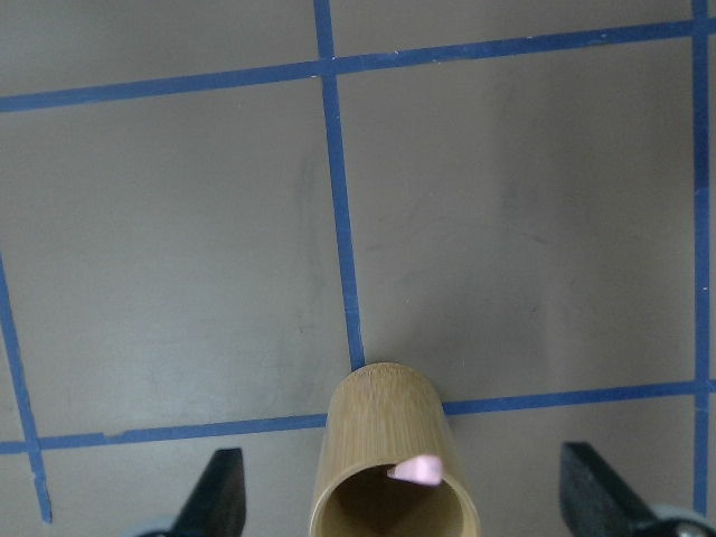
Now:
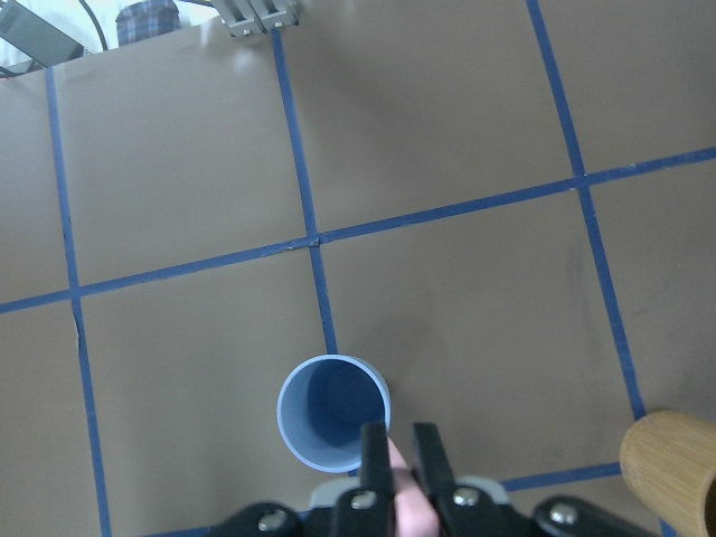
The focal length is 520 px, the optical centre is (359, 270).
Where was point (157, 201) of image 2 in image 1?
out of view
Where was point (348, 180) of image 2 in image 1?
[15, 23]
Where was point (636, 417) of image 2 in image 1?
[352, 368]
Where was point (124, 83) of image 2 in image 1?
out of view
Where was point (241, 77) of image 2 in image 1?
out of view
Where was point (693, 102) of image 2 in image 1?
out of view
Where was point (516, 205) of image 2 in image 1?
[240, 89]
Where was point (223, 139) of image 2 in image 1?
out of view
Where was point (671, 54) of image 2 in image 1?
out of view
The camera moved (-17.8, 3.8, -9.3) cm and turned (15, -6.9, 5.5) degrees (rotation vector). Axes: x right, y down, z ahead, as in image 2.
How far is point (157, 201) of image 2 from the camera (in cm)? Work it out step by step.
Same point in image 1: out of view, so can't triangulate
Depth ≈ 50.2 cm
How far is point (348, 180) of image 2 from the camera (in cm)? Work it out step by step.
Same point in image 1: (15, 23)
Lens distortion: small
Corrected for the turn = (15, 23) rotated by (-15, 6.9, -5.5) degrees = (107, 211)
Disparity in x = 107 - 348 = -241 px
Pixels from centre = 107 - 359 = -252 px
Depth = (focal length * move right - pixels from centre * move ahead) / disparity = (520 * (-17.8) - (-252) * (-9.3)) / (-241) = (-9256 - 2343.6) / (-241) = -11599.6 / (-241) = 48.1 cm
